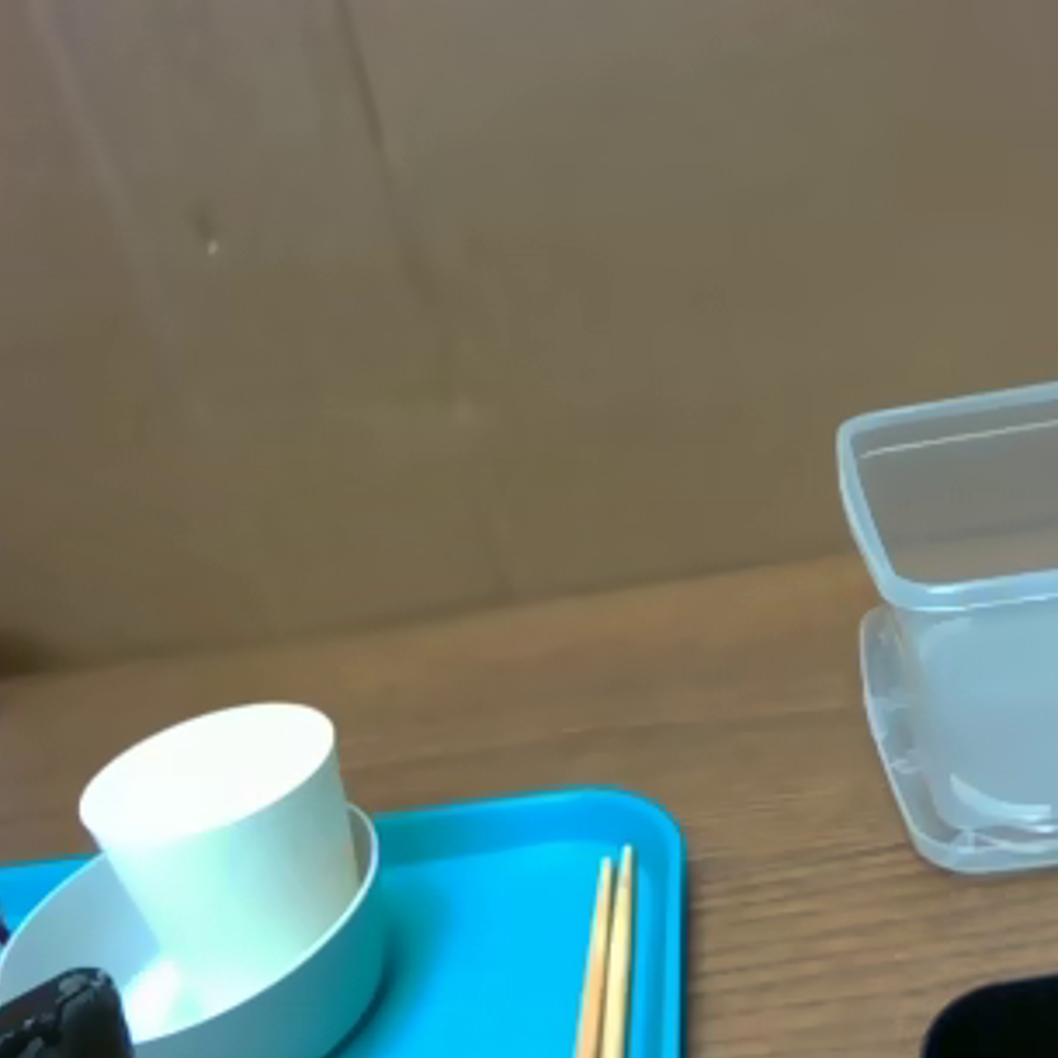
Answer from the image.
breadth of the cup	6.7 cm
